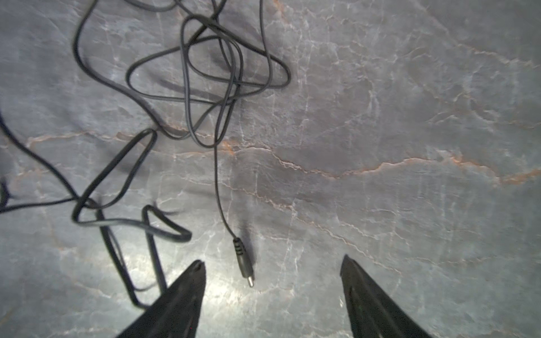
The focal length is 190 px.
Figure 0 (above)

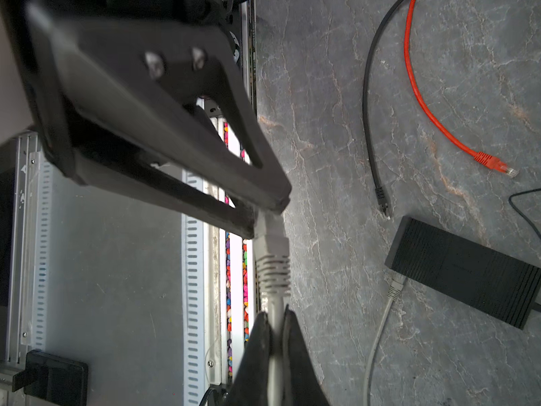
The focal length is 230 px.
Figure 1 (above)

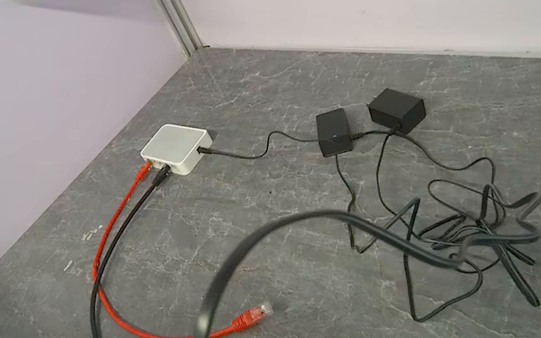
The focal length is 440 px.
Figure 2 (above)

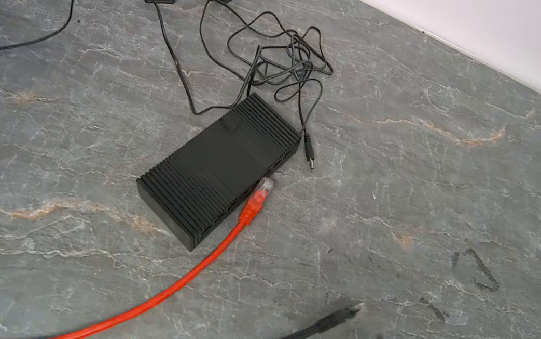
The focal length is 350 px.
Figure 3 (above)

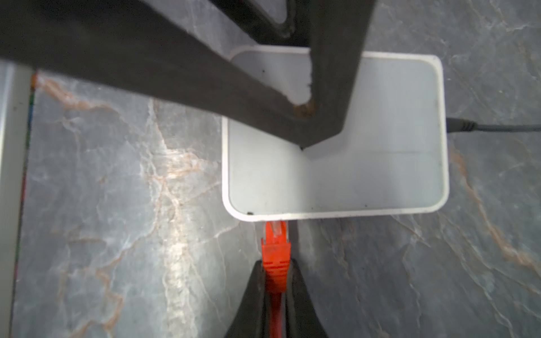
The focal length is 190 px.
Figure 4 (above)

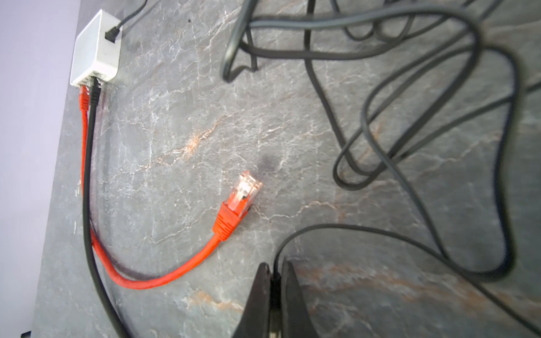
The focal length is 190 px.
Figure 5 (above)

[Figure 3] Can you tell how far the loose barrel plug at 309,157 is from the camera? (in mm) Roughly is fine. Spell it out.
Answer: Three hundred fifty-three millimetres.
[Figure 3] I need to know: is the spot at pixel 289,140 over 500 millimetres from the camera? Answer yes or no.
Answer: No.
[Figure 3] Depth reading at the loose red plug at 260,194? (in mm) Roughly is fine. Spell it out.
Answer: Three hundred eighteen millimetres.
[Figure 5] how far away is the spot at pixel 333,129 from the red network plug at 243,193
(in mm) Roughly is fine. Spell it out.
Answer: Fifty-four millimetres.
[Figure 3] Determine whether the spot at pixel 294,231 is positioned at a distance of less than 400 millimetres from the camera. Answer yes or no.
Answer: Yes.
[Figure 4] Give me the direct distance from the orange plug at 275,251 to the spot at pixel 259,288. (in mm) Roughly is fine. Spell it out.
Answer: Seventeen millimetres.
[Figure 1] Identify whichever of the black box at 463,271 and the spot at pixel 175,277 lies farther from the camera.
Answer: The spot at pixel 175,277.
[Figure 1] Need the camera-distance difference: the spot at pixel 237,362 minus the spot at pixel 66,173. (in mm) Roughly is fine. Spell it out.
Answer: Two hundred sixty-six millimetres.
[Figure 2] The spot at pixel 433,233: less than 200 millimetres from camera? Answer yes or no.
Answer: No.
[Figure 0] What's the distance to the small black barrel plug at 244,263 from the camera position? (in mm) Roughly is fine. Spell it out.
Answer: One hundred twenty-seven millimetres.
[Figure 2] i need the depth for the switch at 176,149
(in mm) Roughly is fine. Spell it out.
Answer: Six hundred fifty-five millimetres.
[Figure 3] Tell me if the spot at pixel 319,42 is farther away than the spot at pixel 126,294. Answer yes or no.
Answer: Yes.
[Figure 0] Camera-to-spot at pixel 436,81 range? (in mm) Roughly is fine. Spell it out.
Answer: One hundred thirty-one millimetres.
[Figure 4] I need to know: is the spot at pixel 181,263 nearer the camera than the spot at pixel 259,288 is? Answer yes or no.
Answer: No.
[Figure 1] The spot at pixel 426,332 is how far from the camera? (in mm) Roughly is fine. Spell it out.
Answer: Two hundred ninety-four millimetres.
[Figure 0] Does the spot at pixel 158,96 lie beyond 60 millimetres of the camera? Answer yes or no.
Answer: Yes.
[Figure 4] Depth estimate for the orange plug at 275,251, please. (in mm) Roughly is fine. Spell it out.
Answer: Eighty-six millimetres.
